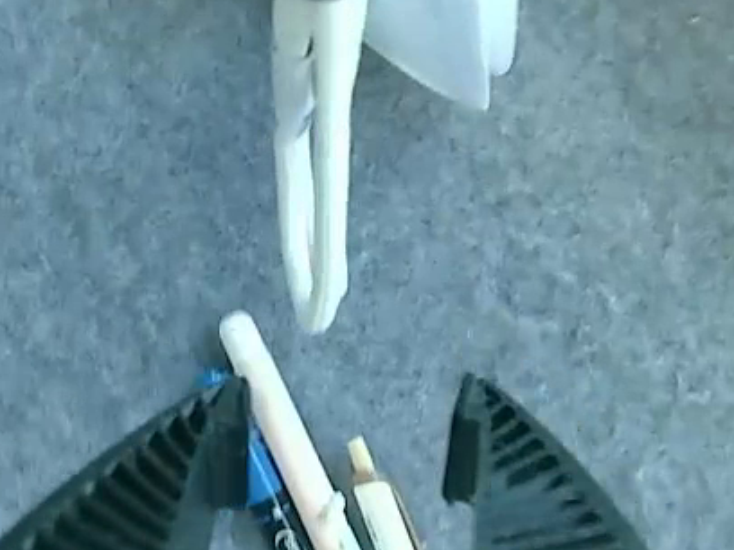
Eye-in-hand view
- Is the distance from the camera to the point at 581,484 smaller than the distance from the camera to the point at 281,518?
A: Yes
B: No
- A
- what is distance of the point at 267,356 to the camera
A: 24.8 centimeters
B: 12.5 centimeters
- A
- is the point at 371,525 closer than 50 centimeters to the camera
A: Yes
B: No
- A
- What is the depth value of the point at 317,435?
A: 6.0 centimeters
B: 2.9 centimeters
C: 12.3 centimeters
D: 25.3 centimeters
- D
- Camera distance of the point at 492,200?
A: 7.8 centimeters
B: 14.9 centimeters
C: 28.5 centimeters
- C
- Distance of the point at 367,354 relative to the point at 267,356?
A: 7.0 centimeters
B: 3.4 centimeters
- B
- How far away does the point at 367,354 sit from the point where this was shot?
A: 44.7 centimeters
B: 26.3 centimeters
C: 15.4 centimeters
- B
